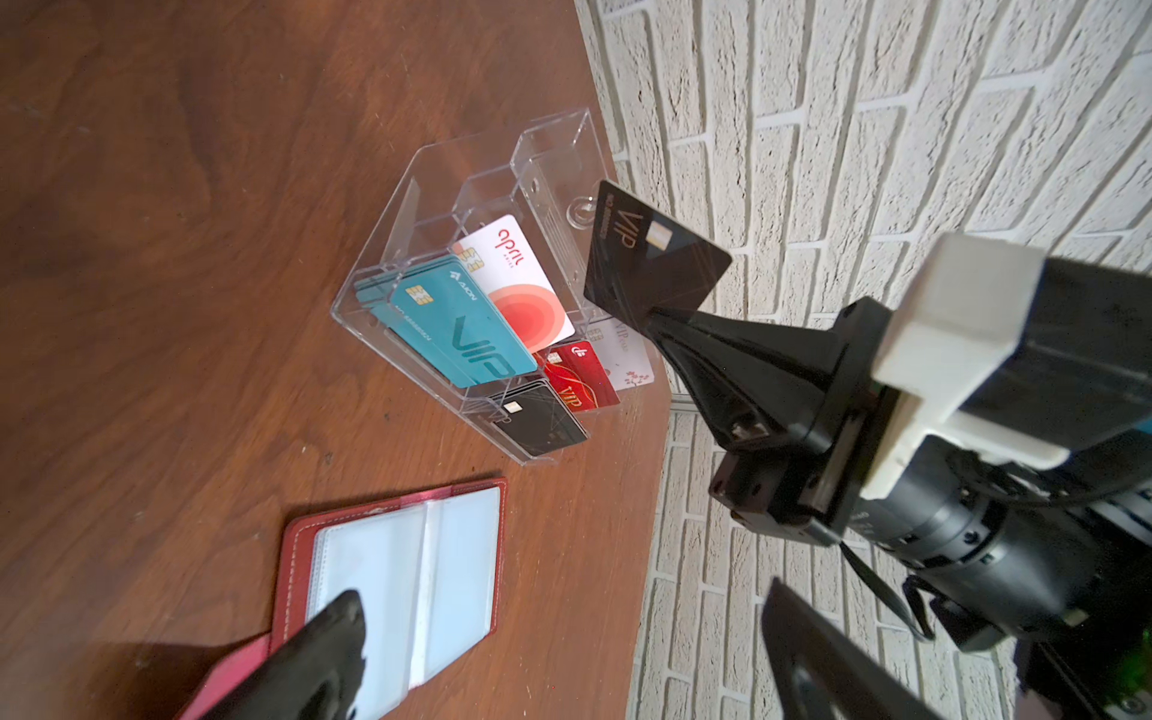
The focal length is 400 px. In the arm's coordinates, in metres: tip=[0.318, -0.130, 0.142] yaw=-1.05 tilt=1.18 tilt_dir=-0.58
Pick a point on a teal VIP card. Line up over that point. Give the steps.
Teal VIP card: at (446, 318)
Where the gripper would land: (235, 519)
Error right in the image: about 0.062 m
Error up in the image: about 0.072 m
Image right, in the arm's axes = (cos(yaw), sin(yaw)) = (cos(-1.05), sin(-1.05)) = (0.498, -0.867)
Image up, in the arm's axes = (-sin(yaw), cos(yaw)) = (0.867, 0.498)
Move = error right * image right + error up * image up = 0.062 * (0.498, -0.867) + 0.072 * (0.867, 0.498) = (0.093, -0.018) m
Goal = tip + move = (0.318, -0.130) + (0.093, -0.018) = (0.411, -0.148) m
Distance to move = sqrt(0.093^2 + (-0.018)^2) = 0.095 m
Lined up before the move (within 0.02 m)? 0.095 >= 0.02, so no
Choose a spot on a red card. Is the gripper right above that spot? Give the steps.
Red card: at (570, 363)
Where the gripper would land: (235, 519)
Error right in the image: about 0.161 m
Error up in the image: about 0.051 m
Image right, in the arm's axes = (cos(yaw), sin(yaw)) = (cos(-1.05), sin(-1.05)) = (0.498, -0.867)
Image up, in the arm's axes = (-sin(yaw), cos(yaw)) = (0.867, 0.498)
Move = error right * image right + error up * image up = 0.161 * (0.498, -0.867) + 0.051 * (0.867, 0.498) = (0.124, -0.114) m
Goal = tip + move = (0.318, -0.130) + (0.124, -0.114) = (0.442, -0.244) m
Distance to move = sqrt(0.124^2 + (-0.114)^2) = 0.168 m
Lined up (within 0.02 m)? 0.168 >= 0.02, so no
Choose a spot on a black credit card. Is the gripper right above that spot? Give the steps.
Black credit card: at (654, 266)
Where the gripper would land: (235, 519)
Error right in the image: about 0.089 m
Error up in the image: about 0.091 m
Image right, in the arm's axes = (cos(yaw), sin(yaw)) = (cos(-1.05), sin(-1.05)) = (0.498, -0.867)
Image up, in the arm's axes = (-sin(yaw), cos(yaw)) = (0.867, 0.498)
Move = error right * image right + error up * image up = 0.089 * (0.498, -0.867) + 0.091 * (0.867, 0.498) = (0.123, -0.032) m
Goal = tip + move = (0.318, -0.130) + (0.123, -0.032) = (0.441, -0.162) m
Distance to move = sqrt(0.123^2 + (-0.032)^2) = 0.127 m
Lined up (within 0.02 m)? 0.127 >= 0.02, so no
